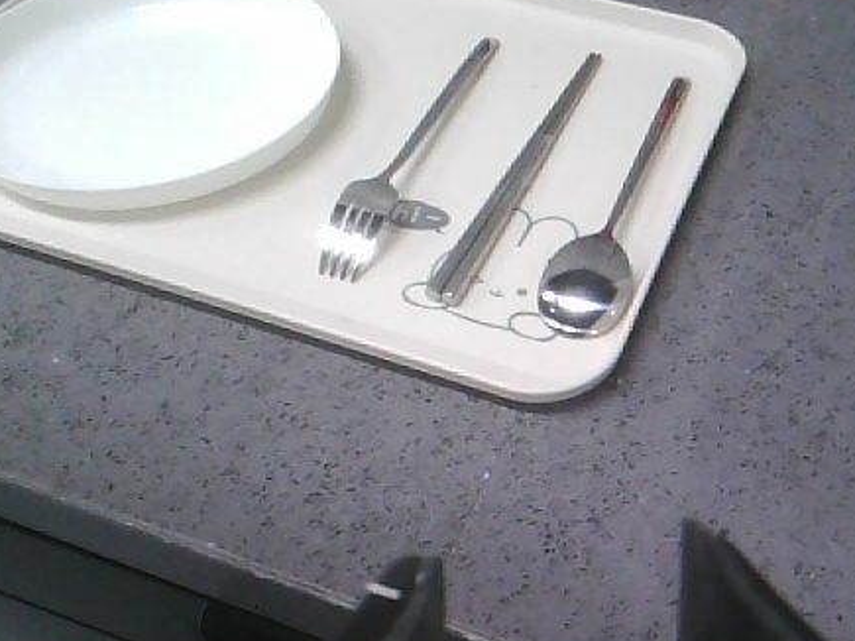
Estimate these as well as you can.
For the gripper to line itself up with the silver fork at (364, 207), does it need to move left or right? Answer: left
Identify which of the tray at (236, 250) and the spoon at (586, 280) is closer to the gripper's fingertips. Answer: spoon
